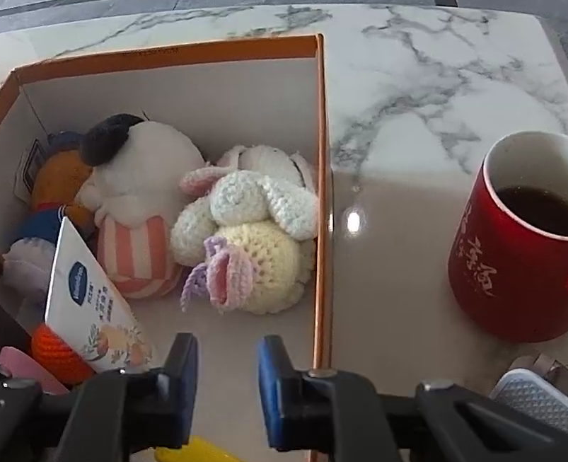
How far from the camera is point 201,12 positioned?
1.851 feet

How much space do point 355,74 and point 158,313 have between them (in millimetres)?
277

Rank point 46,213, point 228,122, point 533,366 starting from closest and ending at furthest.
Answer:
point 533,366 < point 46,213 < point 228,122

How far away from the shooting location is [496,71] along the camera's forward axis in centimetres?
44.9

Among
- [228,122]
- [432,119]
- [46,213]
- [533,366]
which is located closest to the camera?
[533,366]

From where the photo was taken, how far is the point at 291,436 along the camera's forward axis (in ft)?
0.292

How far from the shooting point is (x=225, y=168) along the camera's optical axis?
0.303 m

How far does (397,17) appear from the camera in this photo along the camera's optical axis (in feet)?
1.705

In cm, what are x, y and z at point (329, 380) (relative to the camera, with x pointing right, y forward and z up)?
(0.8, 9.3, -2.7)

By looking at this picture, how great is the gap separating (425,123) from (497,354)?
0.203 m

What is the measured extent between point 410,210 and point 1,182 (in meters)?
0.276

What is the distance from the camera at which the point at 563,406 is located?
17.3cm

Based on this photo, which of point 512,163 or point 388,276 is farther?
point 388,276

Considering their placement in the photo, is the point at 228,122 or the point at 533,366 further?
the point at 228,122

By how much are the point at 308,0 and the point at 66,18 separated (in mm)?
771

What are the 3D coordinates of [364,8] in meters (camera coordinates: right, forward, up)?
(0.091, 0.535, 0.239)

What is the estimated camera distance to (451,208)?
0.357m

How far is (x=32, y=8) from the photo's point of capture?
5.226 feet

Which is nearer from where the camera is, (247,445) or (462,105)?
(247,445)

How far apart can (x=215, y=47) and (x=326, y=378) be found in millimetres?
261

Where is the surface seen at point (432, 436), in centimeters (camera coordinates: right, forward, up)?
(2.4, 7.7, -3.2)

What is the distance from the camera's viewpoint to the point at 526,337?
27.1 centimetres
